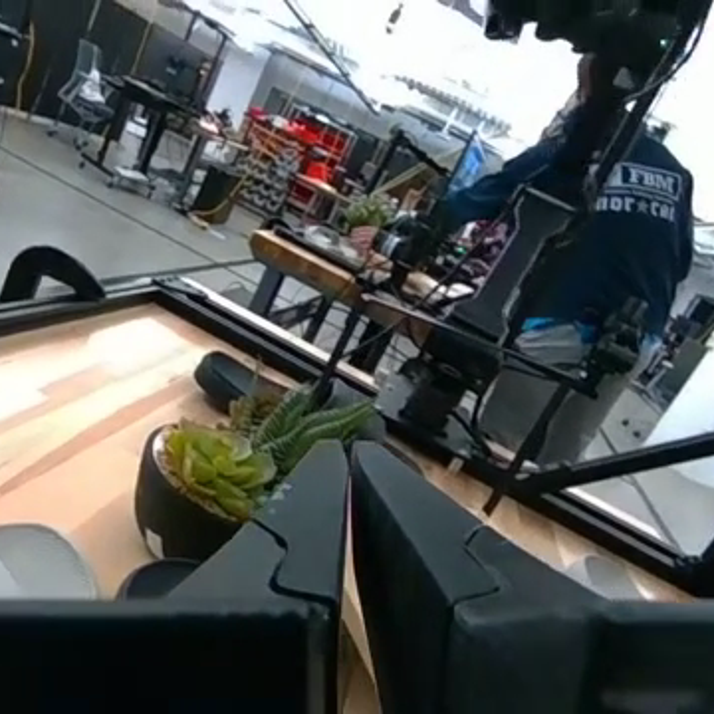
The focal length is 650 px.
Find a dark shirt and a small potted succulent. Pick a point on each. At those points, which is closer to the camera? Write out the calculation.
Dark shirt: pixel (627, 258), depth: about 81.1 cm
Small potted succulent: pixel (213, 473), depth: about 35.0 cm
Depths: 35.0 < 81.1
Closer: small potted succulent
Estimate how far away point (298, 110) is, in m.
4.907
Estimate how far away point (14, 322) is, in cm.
55.7
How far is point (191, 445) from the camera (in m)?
0.359
